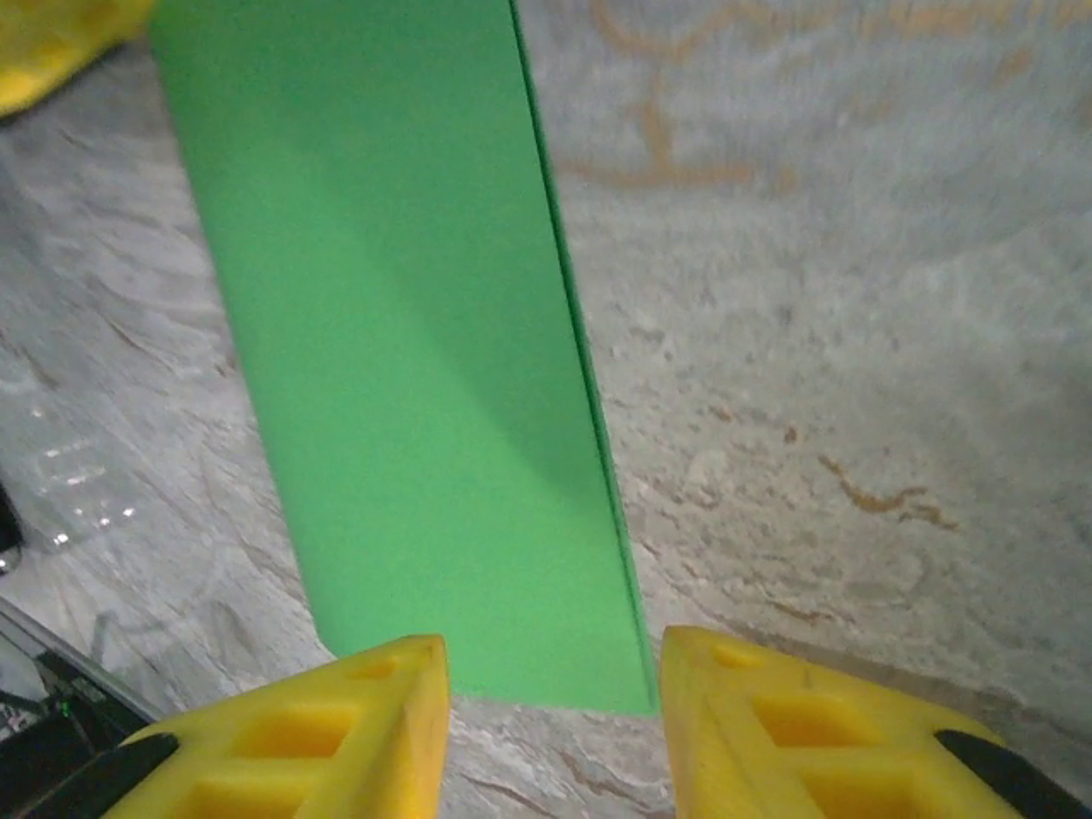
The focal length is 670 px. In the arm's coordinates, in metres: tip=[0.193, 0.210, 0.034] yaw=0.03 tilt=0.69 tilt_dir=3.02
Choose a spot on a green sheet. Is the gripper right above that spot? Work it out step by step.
Green sheet: at (359, 135)
Going straight down, the gripper lands at: (636, 591)
Gap right in the image: about -0.056 m
Gap up in the image: about 0.072 m
Image right, in the arm's axes = (cos(yaw), sin(yaw)) = (cos(0.03), sin(0.03)) = (1.000, 0.030)
Image up, in the arm's axes = (-sin(yaw), cos(yaw)) = (-0.030, 1.000)
Move = gap right * image right + gap up * image up = -0.056 * (1.000, 0.030) + 0.072 * (-0.030, 1.000) = (-0.058, 0.070) m
New position = tip + move = (0.193, 0.210) + (-0.058, 0.070) = (0.135, 0.280) m
Length of the move = sqrt((-0.058)^2 + 0.070^2) = 0.091 m
Lined up (within 0.02 m)? 0.091 >= 0.02, so no
